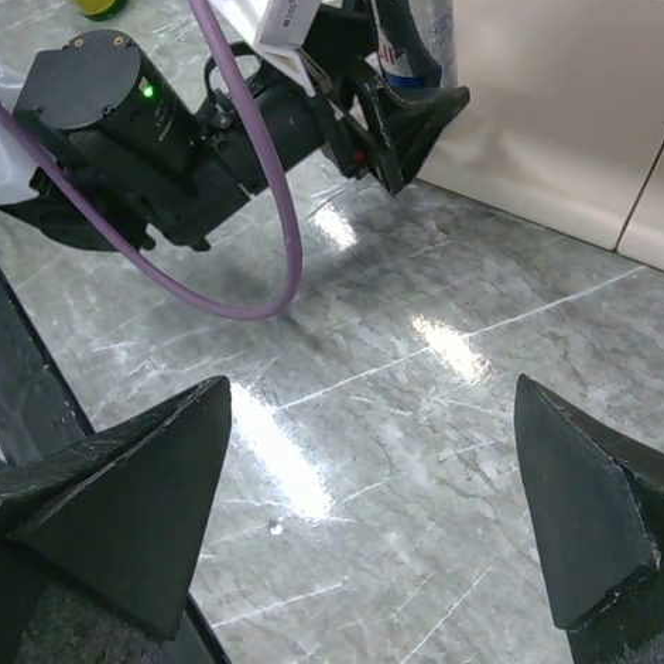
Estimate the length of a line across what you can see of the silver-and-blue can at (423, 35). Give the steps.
Real size ≈ 4.7 cm
Edge pixels: (379, 38), (452, 34)
Size in pixels = √((452 − 379)² + (38 − 34)²) = 73 px
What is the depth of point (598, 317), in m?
0.379
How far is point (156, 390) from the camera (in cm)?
42.9
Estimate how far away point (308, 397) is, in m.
0.402
